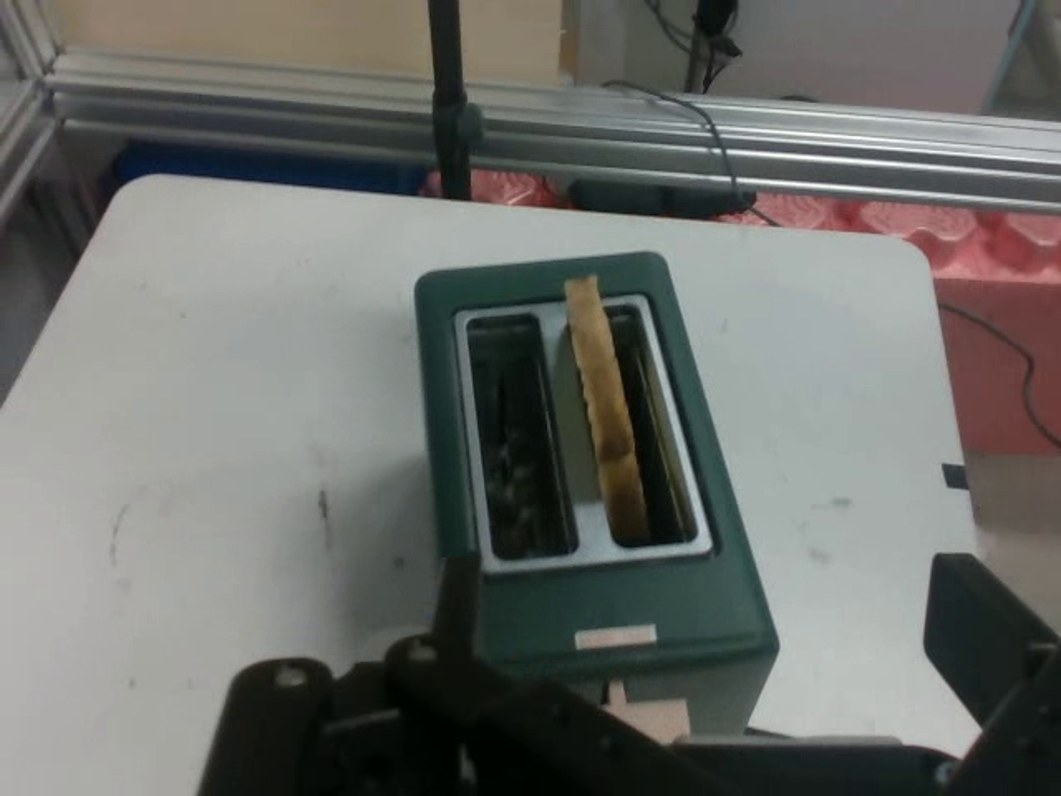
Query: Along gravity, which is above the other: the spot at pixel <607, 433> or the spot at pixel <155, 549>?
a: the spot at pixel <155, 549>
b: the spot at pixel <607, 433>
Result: b
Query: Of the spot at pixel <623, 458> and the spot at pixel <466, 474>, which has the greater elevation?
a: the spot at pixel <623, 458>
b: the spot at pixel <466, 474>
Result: a
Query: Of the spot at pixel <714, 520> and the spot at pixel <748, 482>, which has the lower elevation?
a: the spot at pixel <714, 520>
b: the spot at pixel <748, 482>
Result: b
